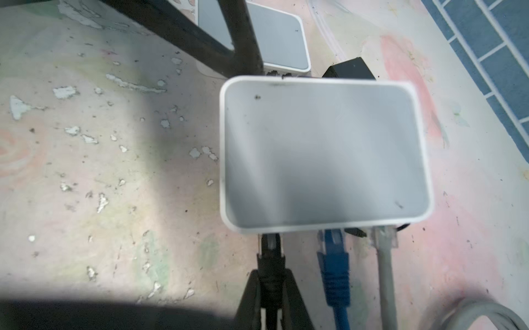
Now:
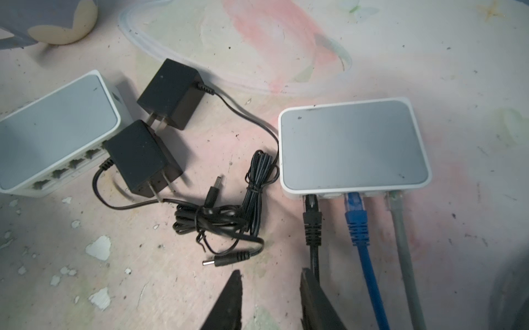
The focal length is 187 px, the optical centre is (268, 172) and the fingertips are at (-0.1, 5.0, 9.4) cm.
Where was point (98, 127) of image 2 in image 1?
[288, 59]
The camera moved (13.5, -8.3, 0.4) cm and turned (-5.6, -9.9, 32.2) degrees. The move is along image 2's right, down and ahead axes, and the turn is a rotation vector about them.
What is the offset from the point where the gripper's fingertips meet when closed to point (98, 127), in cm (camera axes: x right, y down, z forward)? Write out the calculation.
In image 1: (288, 59)
Lens distortion: small
With the camera's turn undone = (288, 59) rotated by (5.6, 9.9, -32.2) degrees = (248, 31)
Parallax in x = 248 - 98 = 150 px
Pixels from centre = 248 - 268 = -20 px
Depth = (focal length * move right - pixels from centre * move ahead) / parallax = (187 * 13.5 - (-20) * 0.4) / 150 = (2524.5 - (-8)) / 150 = 2532.5 / 150 = 16.9 cm
Right of the camera ~ -15.5 cm
Down from the camera ~ -3.9 cm
Offset = (right, down, depth) - fingertips = (-15.5, -3.9, 16.9) - (-0.1, 5.0, 9.4) = (-15.4, -8.9, 7.5) cm
Between the fingers? no
